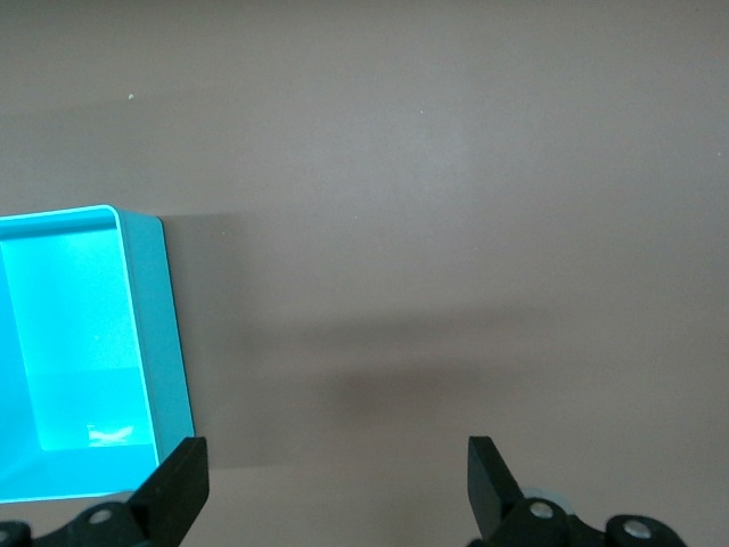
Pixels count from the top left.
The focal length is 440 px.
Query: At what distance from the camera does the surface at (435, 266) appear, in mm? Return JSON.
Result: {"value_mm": 534}
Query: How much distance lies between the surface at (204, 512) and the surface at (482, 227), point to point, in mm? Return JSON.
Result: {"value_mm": 529}
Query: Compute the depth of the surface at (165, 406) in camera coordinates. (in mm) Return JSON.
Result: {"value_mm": 511}
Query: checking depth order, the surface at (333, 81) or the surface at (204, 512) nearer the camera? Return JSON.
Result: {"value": "surface at (333, 81)"}
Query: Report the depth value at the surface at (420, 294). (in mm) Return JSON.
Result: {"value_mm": 540}
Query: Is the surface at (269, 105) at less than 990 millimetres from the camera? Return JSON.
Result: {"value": true}
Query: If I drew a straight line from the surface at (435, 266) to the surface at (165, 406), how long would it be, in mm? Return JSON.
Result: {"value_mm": 358}
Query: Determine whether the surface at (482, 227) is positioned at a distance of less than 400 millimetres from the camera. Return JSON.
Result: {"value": false}
